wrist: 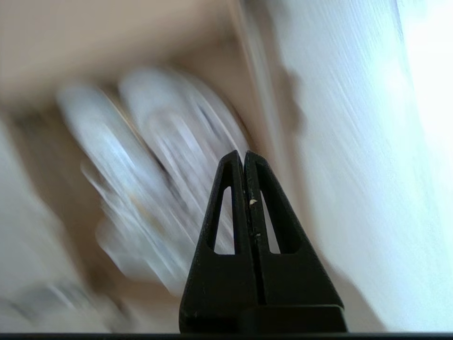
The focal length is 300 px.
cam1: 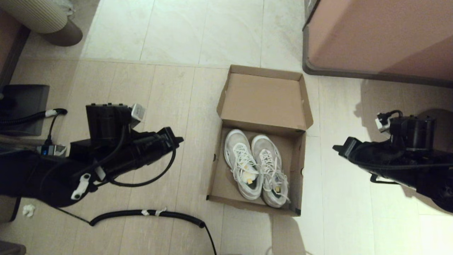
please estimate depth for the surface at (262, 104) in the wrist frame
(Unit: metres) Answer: 0.337 m.
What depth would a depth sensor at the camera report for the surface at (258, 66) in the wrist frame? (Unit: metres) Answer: 0.324 m.
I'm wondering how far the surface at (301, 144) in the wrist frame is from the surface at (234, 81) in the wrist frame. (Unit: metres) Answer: 0.103 m.
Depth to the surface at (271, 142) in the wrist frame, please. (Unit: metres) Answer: 0.350 m.
